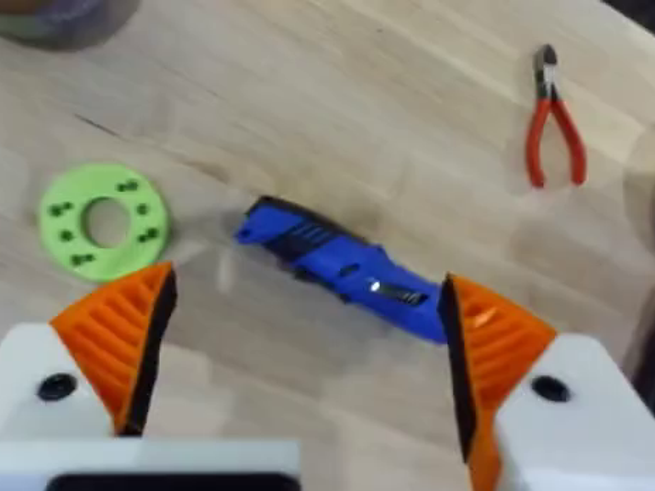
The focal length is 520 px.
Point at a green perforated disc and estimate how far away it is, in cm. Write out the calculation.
Position in the image: (93, 182)
Edge pixels: (44, 243), (160, 197)
Span in pixels = √((160 − 44)² + (243 − 197)²) = 125 px
Real span ≈ 8.8 cm
Depth = focal length × real span / span in pixels = 520 × 8.8 / 125 = 36.6 cm
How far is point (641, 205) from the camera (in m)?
0.511
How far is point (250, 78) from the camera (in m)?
0.421
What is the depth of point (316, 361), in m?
0.439
